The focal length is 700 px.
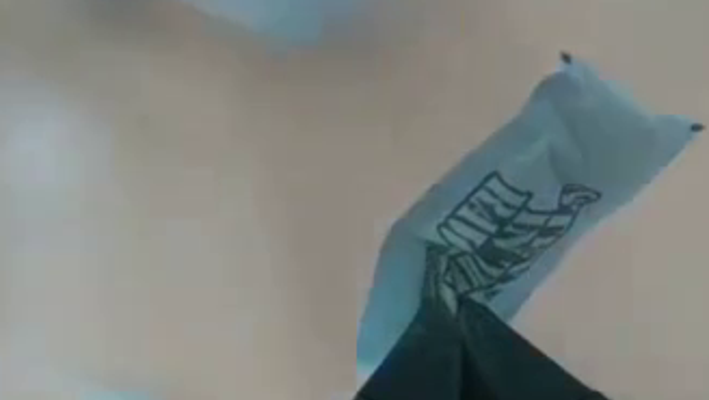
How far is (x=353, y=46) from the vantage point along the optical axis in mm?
332

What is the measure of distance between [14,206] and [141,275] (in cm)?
11.7

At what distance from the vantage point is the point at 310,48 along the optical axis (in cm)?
34.4

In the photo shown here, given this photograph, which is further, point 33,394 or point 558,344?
point 33,394

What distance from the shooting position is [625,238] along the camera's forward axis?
237 mm

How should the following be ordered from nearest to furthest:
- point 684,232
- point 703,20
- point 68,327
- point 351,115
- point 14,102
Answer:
point 684,232 → point 703,20 → point 351,115 → point 68,327 → point 14,102

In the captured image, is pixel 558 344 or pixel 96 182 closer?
pixel 558 344

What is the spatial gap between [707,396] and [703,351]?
0.046ft

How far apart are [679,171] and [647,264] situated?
0.036 metres

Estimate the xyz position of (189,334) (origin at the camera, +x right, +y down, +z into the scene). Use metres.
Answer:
(-0.072, 0.058, 0.307)

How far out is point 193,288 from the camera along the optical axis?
317 millimetres

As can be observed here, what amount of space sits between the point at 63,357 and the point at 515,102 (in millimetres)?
239

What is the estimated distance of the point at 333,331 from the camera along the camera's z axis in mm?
275

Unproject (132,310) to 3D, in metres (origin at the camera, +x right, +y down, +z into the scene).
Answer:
(-0.102, 0.051, 0.329)

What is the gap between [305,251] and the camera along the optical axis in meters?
0.297

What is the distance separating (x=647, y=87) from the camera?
0.842 ft

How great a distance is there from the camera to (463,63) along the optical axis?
0.299 meters

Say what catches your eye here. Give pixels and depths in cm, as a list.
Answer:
- sachet (532, 208): 11.6 cm
